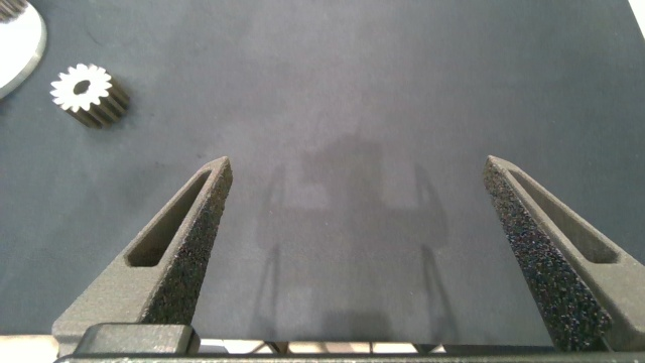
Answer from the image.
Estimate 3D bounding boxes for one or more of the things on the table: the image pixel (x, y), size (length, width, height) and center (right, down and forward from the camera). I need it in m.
- metal pinion gear: [89, 94]; [0.043, 0.041, 0.026]; [-0.178, -0.065, 0.258] m

